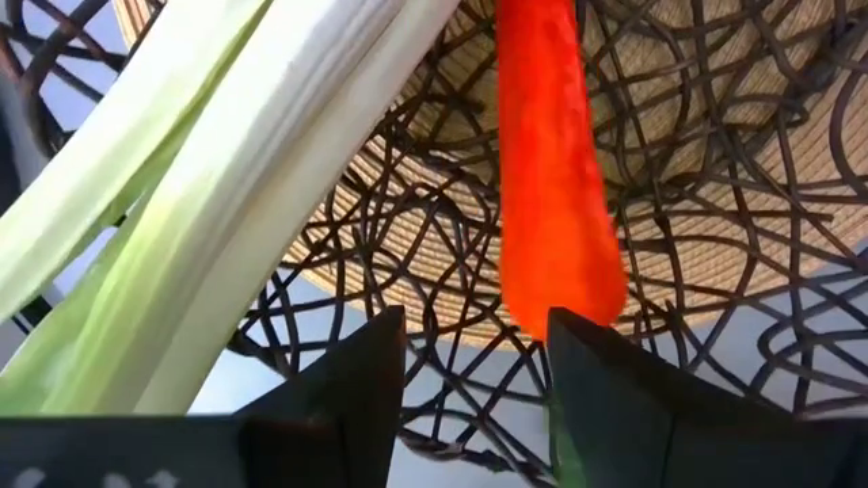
Prompt: Which edge of the leek at (x=205, y=218), left or right as the camera sees it, should a person grab to hold it at the end nearest the gripper?
Response: right

Prompt: Suppose the carrot at (x=549, y=178) is moved to where the leek at (x=205, y=218) now sits. Which way does it go in the image, right or left?
Response: left

